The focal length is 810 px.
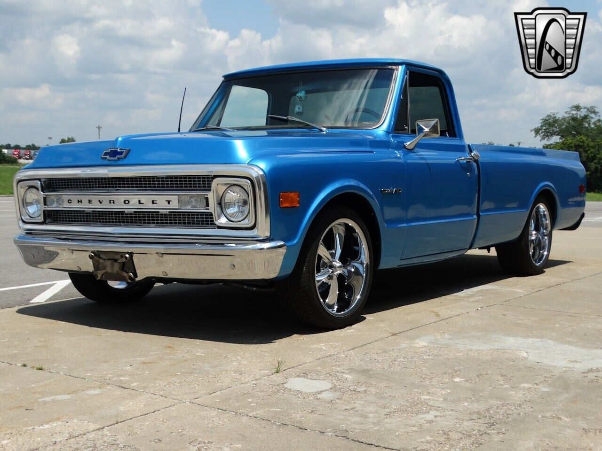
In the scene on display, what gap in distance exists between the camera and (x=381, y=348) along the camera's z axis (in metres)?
4.86

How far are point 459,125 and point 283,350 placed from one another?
3.24m

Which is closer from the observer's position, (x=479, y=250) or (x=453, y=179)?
(x=453, y=179)

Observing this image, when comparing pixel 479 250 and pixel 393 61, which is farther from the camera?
pixel 479 250

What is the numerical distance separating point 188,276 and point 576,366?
7.54 feet

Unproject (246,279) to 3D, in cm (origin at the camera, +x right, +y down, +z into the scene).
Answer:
(-32, 32, 479)

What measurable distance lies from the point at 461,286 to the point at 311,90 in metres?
2.44

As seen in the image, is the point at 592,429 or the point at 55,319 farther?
the point at 55,319

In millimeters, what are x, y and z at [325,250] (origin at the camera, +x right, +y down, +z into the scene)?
(158, 161, 5293)

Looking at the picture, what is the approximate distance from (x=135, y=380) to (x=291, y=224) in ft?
4.37

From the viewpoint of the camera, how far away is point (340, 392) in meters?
3.94

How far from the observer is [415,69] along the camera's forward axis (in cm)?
664

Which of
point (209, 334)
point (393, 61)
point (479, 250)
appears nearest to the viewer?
point (209, 334)

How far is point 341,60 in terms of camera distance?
6.38 meters

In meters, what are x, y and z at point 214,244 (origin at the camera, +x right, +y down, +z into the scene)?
(-0.51, 0.11, 4.81)

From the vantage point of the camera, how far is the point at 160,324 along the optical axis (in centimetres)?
568

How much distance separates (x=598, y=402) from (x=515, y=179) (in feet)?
13.4

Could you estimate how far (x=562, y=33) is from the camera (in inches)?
799

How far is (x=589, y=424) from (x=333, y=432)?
43.9 inches

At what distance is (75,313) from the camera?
240 inches

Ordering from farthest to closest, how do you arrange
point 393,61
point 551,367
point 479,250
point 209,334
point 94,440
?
point 479,250 → point 393,61 → point 209,334 → point 551,367 → point 94,440

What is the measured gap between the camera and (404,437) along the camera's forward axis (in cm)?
332

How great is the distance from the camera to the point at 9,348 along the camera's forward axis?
4922 mm
